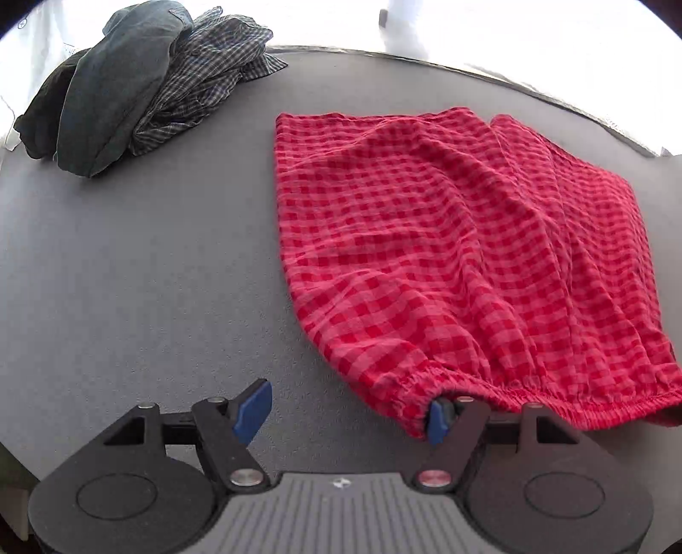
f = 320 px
far object the red checked shorts at x=460, y=255 vs the point at x=413, y=321: the red checked shorts at x=460, y=255
more distant of the point at x=541, y=142 / the point at x=280, y=294: the point at x=541, y=142
greater camera distance (the point at x=113, y=255, the point at x=144, y=507): the point at x=113, y=255
distance from camera to the point at x=113, y=267: 25.8 cm
camera-to-point at x=264, y=223 distance: 27.7 cm
